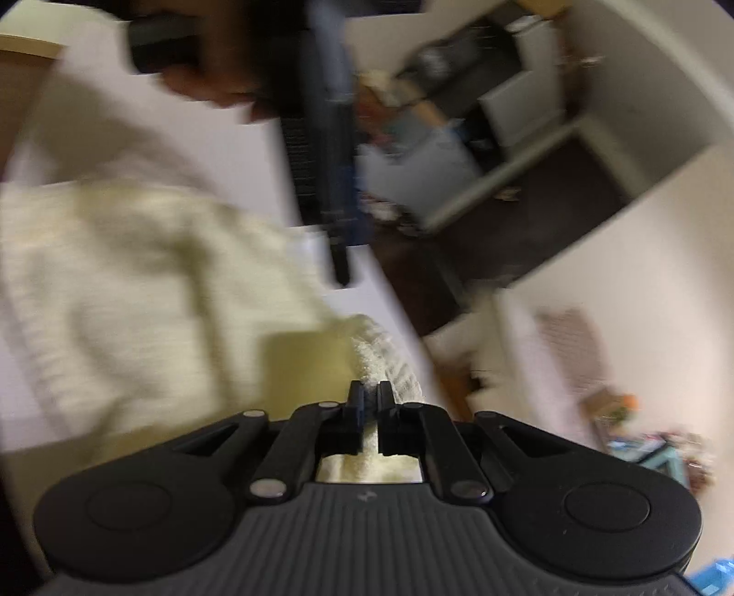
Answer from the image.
From where this photo was taken, how far away is the spot at x=176, y=334?
(A) 17 centimeters
(B) 10 centimeters
Answer:
A
From where this photo was taken, how far away is the towel at x=138, y=275?
(A) 34 centimeters
(B) 17 centimeters
Answer:
B
From where this photo was taken, how far away is the spot at x=417, y=126?
(A) 489 centimeters
(B) 225 centimeters
(C) 2318 centimeters
(D) 1065 centimeters
Answer:
B
From where this photo was taken, how far away is the spot at x=602, y=282?
(A) 219 centimeters
(B) 321 centimeters
(C) 150 centimeters
Answer:
C
From where this photo was taken, how far away is the spot at x=585, y=267?
(A) 97 centimeters
(B) 246 centimeters
(C) 392 centimeters
(D) 155 centimeters
Answer:
D
From where this photo was taken, how far away is the spot at x=164, y=218?
(A) 44 centimeters
(B) 21 centimeters
(C) 64 centimeters
(D) 30 centimeters
Answer:
B
What distance separates the spot at x=166, y=455 from the camera?
(A) 1 centimeter
(B) 3 centimeters
(C) 6 centimeters
(D) 2 centimeters
Answer:
C
What distance separates the spot at x=394, y=332 from the camera?
(A) 70 centimeters
(B) 41 centimeters
Answer:
B
